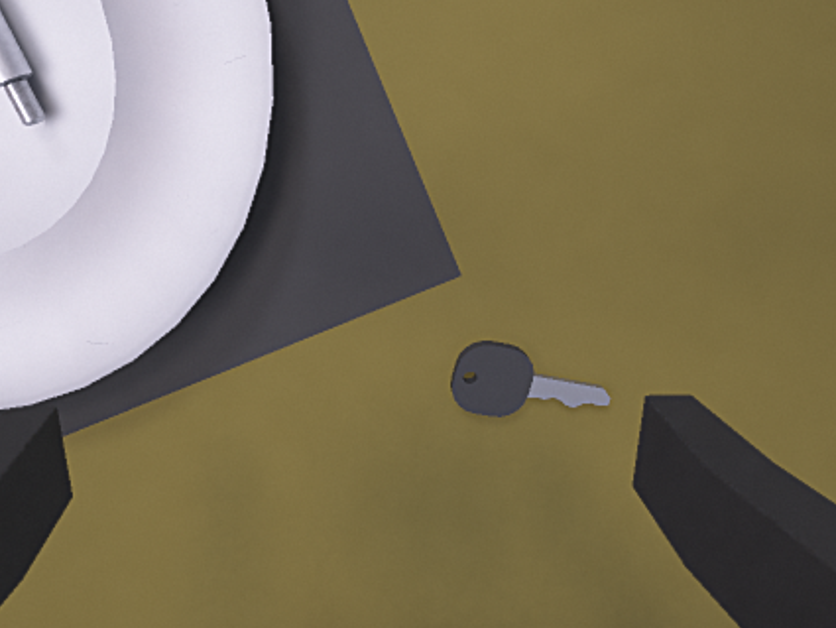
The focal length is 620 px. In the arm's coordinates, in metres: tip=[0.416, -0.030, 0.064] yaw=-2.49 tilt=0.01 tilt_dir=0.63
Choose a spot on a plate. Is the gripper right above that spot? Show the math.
Plate: at (97, 4)
Where the gripper would land: (351, 272)
Offset right in the image ~ -0.060 m
Offset up in the image ~ 0.071 m
Image right, in the arm's axes = (cos(yaw), sin(yaw)) = (cos(-2.49), sin(-2.49)) = (-0.795, -0.606)
Image up, in the arm's axes = (-sin(yaw), cos(yaw)) = (0.606, -0.795)
Move = offset right * image right + offset up * image up = -0.060 * (-0.795, -0.606) + 0.071 * (0.606, -0.795) = (0.091, -0.020) m
Target = tip + move = (0.416, -0.030) + (0.091, -0.020) = (0.507, -0.050) m
Distance to move = sqrt(0.091**2 + (-0.020)**2) = 0.093 m
Lined up (within 0.02 m)? 0.093 >= 0.02, so no
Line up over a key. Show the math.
Key: at (512, 382)
Where the gripper would land: (351, 272)
Offset right in the image ~ 0.047 m
Offset up in the image ~ -0.034 m
Image right, in the arm's axes = (cos(yaw), sin(yaw)) = (cos(-2.49), sin(-2.49)) = (-0.795, -0.606)
Image up, in the arm's axes = (-sin(yaw), cos(yaw)) = (0.606, -0.795)
Move = offset right * image right + offset up * image up = 0.047 * (-0.795, -0.606) + (-0.034) * (0.606, -0.795) = (-0.058, -0.001) m
Target = tip + move = (0.416, -0.030) + (-0.058, -0.001) = (0.358, -0.031) m
Distance to move = sqrt((-0.058)**2 + (-0.001)**2) = 0.058 m
Lined up to begin with (within 0.02 m)? 0.058 >= 0.02, so no
